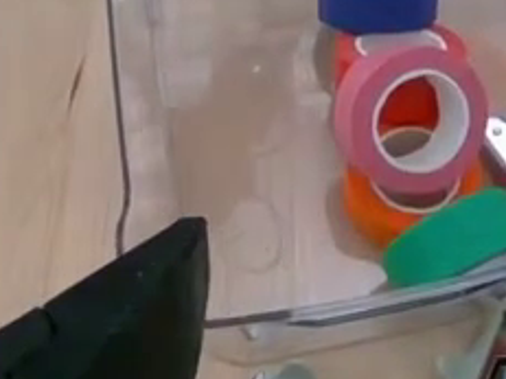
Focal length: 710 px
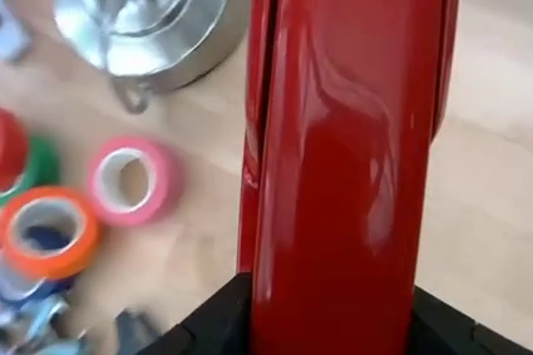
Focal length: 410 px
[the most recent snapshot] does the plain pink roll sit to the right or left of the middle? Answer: left
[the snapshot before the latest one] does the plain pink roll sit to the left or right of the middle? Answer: right
